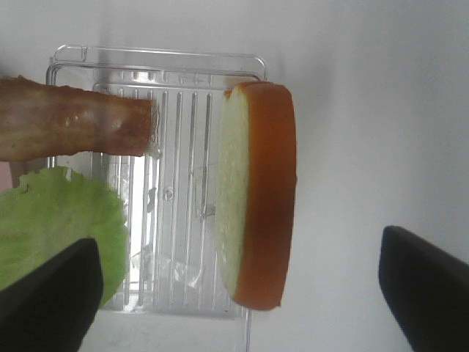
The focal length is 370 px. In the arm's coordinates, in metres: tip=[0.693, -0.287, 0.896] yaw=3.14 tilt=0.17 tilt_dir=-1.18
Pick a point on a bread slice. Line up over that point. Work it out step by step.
Bread slice: at (256, 186)
Spot straight below the gripper: (237, 232)
Gap right in the image ~ 0.007 m
Gap up in the image ~ 0.018 m
Image right, in the arm's axes = (cos(yaw), sin(yaw)) = (cos(3.14), sin(3.14)) = (-1.000, 0.002)
Image up, in the arm's axes = (-sin(yaw), cos(yaw)) = (-0.002, -1.000)
Move = gap right * image right + gap up * image up = 0.007 * (-1.000, 0.002) + 0.018 * (-0.002, -1.000) = (-0.007, -0.018) m
New position = tip + move = (0.693, -0.287) + (-0.007, -0.018) = (0.686, -0.305) m
Length of the move = sqrt((-0.007)**2 + (-0.018)**2) = 0.019 m
Lined up already (within 0.02 m)? 0.019 < 0.02, so yes
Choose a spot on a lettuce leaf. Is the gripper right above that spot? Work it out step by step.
Lettuce leaf: at (57, 207)
Spot straight below the gripper: (237, 232)
Gap right in the image ~ -0.115 m
Gap up in the image ~ -0.020 m, after correcting for the viewing angle (in raw pixels, the point is above the landing spot)
Image right, in the arm's axes = (cos(yaw), sin(yaw)) = (cos(3.14), sin(3.14)) = (-1.000, 0.002)
Image up, in the arm's axes = (-sin(yaw), cos(yaw)) = (-0.002, -1.000)
Move = gap right * image right + gap up * image up = -0.115 * (-1.000, 0.002) + (-0.020) * (-0.002, -1.000) = (0.115, 0.020) m
New position = tip + move = (0.693, -0.287) + (0.115, 0.020) = (0.808, -0.267) m
Length of the move = sqrt(0.115**2 + 0.020**2) = 0.117 m
Lined up (within 0.02 m)? 0.117 >= 0.02, so no
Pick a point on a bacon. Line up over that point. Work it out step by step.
Bacon: at (46, 120)
Spot straight below the gripper: (237, 232)
Gap right in the image ~ -0.113 m
Gap up in the image ~ 0.034 m
Image right, in the arm's axes = (cos(yaw), sin(yaw)) = (cos(3.14), sin(3.14)) = (-1.000, 0.002)
Image up, in the arm's axes = (-sin(yaw), cos(yaw)) = (-0.002, -1.000)
Move = gap right * image right + gap up * image up = -0.113 * (-1.000, 0.002) + 0.034 * (-0.002, -1.000) = (0.113, -0.034) m
New position = tip + move = (0.693, -0.287) + (0.113, -0.034) = (0.806, -0.321) m
Length of the move = sqrt(0.113**2 + (-0.034)**2) = 0.118 m
Lined up already (within 0.02 m)? 0.118 >= 0.02, so no
